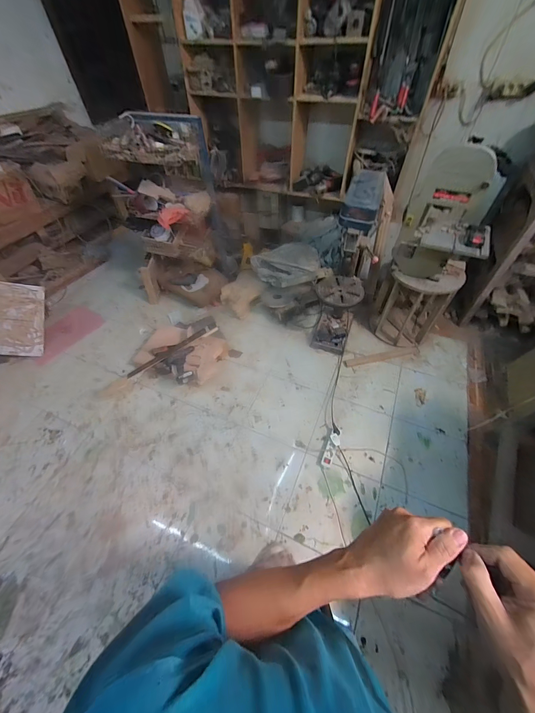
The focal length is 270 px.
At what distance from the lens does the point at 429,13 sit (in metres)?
1.282

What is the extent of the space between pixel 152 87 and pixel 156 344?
1833 mm

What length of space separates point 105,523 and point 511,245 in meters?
2.584

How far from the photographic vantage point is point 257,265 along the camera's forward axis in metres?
2.107

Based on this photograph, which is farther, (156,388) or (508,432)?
(156,388)

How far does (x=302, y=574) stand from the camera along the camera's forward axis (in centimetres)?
32.1

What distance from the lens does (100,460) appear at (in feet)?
4.922

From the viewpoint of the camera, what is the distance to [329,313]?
2.041m

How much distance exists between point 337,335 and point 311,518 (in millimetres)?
1089

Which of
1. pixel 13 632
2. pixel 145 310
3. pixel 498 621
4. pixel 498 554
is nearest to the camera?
pixel 498 621

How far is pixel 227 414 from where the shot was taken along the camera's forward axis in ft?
5.350

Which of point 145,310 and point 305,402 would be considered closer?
point 305,402

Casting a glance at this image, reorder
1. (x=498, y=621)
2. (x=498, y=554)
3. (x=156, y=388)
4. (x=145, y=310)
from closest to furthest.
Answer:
(x=498, y=621) → (x=498, y=554) → (x=156, y=388) → (x=145, y=310)

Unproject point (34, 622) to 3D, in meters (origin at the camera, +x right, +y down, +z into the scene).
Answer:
(-0.940, 1.072, 1.101)

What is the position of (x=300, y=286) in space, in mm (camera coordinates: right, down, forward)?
(245, -521, 2030)

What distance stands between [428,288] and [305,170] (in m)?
1.268

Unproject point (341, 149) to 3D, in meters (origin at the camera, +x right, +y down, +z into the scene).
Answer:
(0.511, -1.441, 1.898)

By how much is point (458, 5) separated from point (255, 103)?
108.5cm

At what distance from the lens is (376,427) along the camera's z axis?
5.103 feet

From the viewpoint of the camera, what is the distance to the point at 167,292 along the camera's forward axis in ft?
7.475

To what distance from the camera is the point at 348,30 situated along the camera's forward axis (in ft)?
4.492

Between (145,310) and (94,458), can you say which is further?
(145,310)

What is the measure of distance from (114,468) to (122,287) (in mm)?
1529
